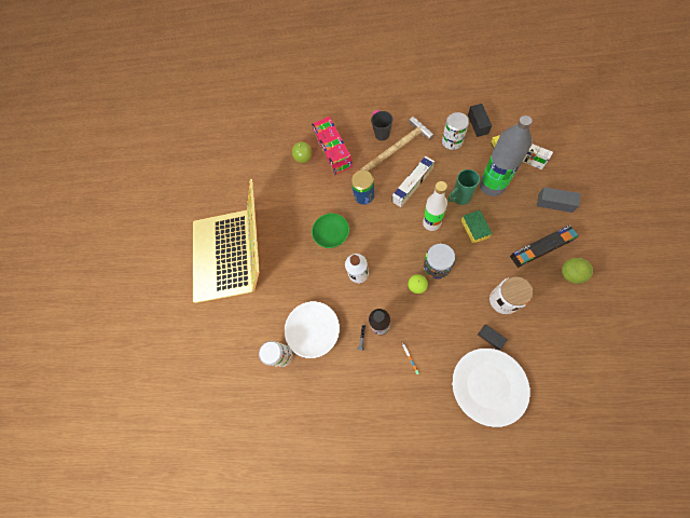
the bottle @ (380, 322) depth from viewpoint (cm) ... 92.9
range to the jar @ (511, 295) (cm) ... 93.6
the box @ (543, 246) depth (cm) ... 105.3
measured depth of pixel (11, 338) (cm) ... 121.7
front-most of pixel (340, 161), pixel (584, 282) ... pixel (584, 282)
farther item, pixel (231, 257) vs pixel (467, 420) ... pixel (231, 257)
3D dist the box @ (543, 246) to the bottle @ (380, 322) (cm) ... 56.4
